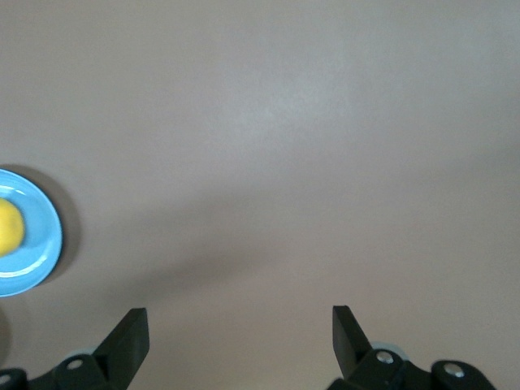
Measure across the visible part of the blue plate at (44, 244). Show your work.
Actual span ≈ 16.3 cm
Opposite edges: (31, 182), (31, 288)
Apparent span = 288 − 182 = 106 px
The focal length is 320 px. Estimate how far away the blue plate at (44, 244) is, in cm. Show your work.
Depth = focal length × actual span / apparent span = 320 × 16.3 / 106 = 49.2 cm
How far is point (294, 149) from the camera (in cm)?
50.2
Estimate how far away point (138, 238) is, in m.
0.504
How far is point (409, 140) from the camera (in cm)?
51.4
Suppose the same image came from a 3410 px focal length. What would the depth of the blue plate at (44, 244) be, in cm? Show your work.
Depth = focal length × actual span / apparent span = 3410 × 16.3 / 106 = 524.4 cm
